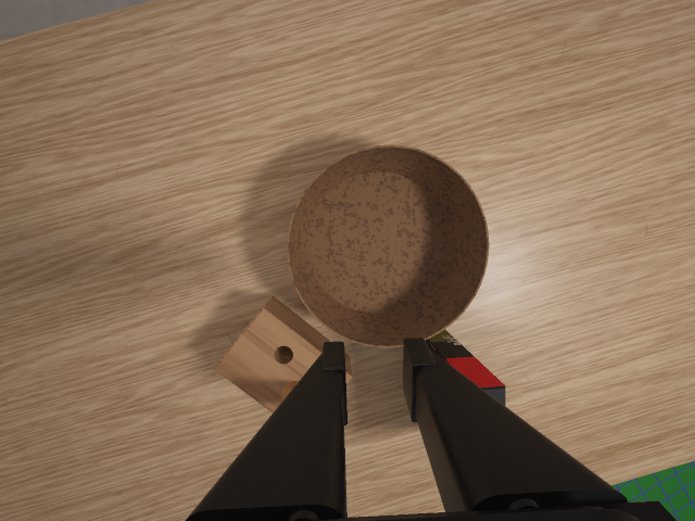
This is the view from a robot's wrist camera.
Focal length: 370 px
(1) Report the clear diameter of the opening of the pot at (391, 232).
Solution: Around 105 mm
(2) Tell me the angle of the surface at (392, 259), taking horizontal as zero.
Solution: Around 0°
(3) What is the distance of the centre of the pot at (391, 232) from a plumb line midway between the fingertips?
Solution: Around 37 mm
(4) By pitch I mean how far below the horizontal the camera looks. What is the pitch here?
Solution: Around 83°
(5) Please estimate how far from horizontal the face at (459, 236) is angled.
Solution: Around 76°
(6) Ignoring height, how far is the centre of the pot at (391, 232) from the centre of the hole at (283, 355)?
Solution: Around 84 mm
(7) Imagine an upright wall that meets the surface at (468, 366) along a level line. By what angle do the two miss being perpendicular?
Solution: Around 90°
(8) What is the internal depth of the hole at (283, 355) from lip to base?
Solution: Around 14 mm
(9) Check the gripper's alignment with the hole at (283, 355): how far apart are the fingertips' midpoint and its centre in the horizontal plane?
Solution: Around 49 mm
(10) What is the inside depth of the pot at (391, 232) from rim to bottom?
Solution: Around 42 mm
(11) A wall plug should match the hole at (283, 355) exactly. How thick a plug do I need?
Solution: Around 11 mm
